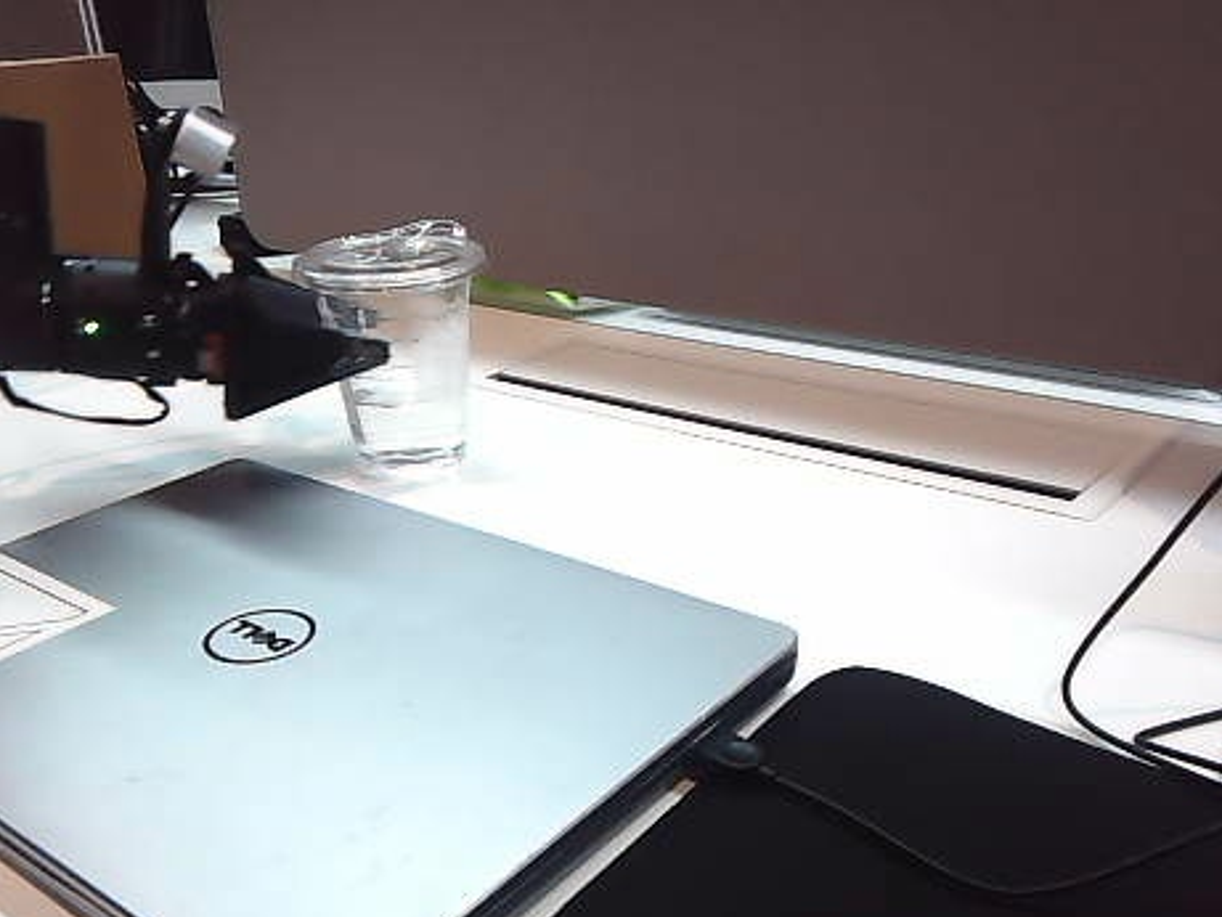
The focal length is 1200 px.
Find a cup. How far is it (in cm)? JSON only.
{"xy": [404, 356], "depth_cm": 59.2}
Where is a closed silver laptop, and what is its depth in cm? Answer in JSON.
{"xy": [284, 716], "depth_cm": 39.0}
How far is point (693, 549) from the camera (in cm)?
52.9
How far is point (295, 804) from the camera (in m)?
0.349
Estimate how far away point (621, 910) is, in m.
0.318
